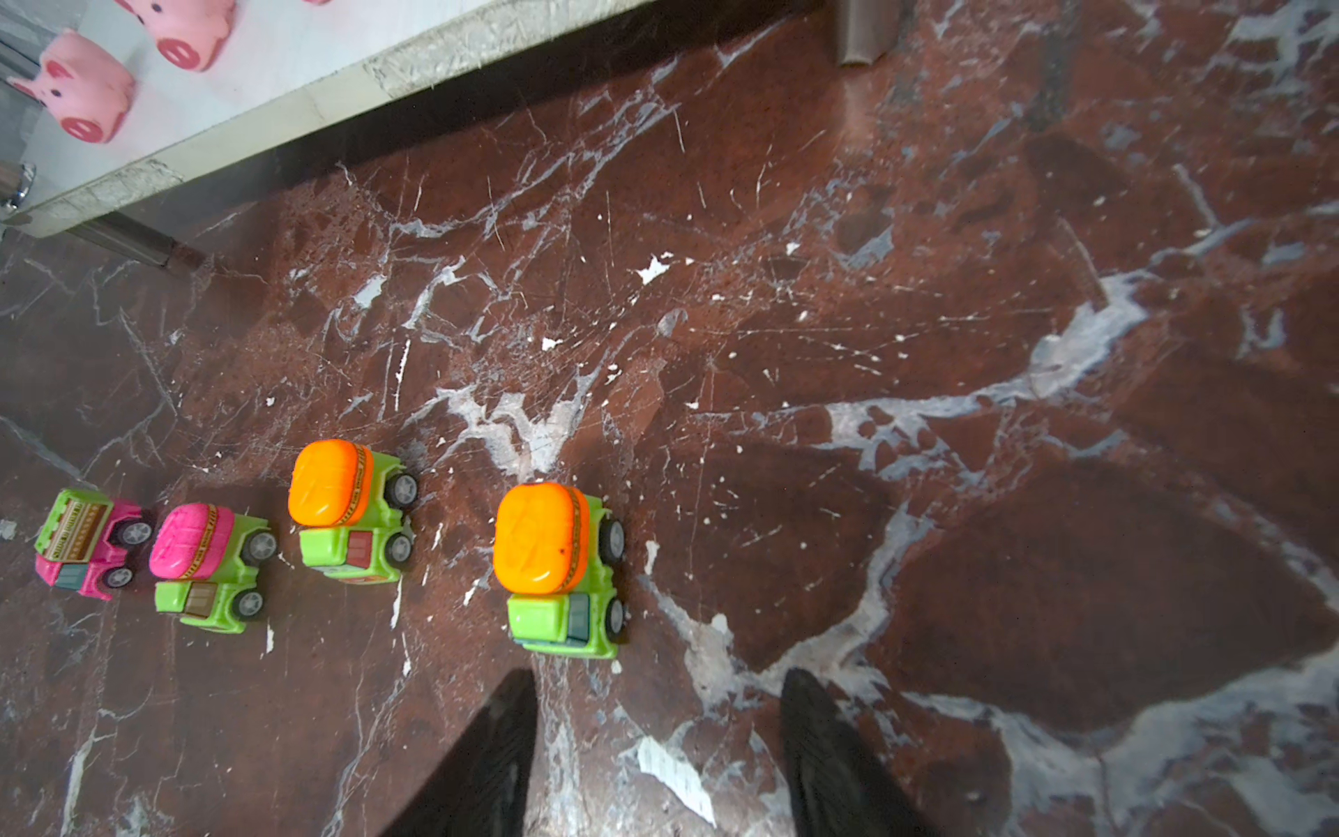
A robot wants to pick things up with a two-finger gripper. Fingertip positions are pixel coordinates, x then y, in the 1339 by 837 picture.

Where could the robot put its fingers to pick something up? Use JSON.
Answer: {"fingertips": [[559, 465], [605, 700]]}

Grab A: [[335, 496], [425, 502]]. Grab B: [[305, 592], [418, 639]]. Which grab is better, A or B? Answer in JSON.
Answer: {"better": "A", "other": "misses"}

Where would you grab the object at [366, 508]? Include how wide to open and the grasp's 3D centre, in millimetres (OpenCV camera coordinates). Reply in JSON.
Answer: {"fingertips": [[367, 601], [386, 437]], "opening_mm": 62, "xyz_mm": [-111, 35, 192]}

